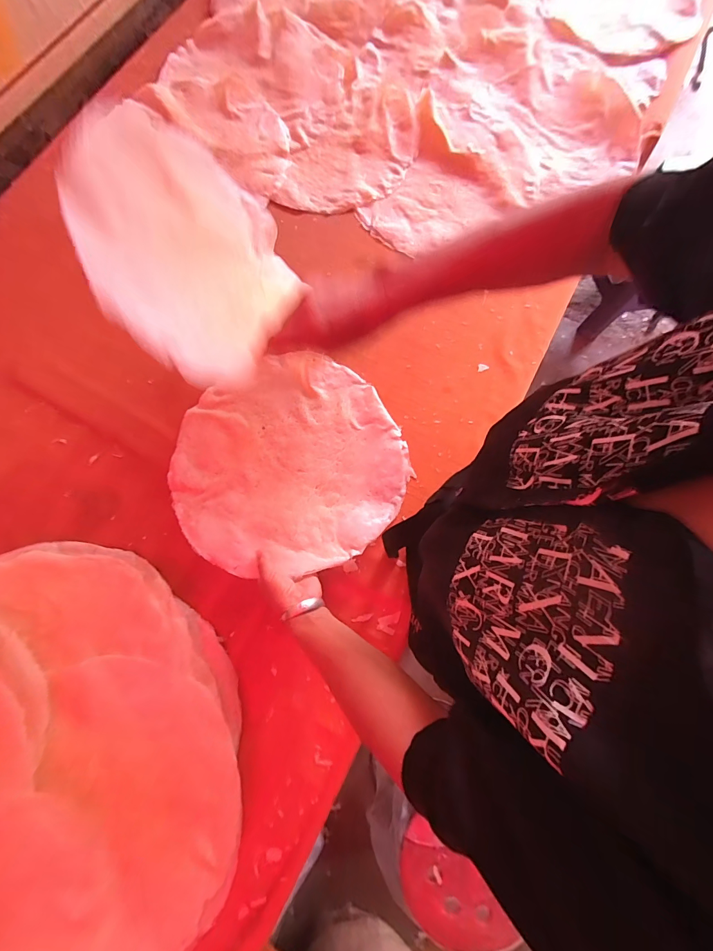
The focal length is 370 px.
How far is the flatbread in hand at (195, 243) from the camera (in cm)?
43.1
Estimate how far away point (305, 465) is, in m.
0.55
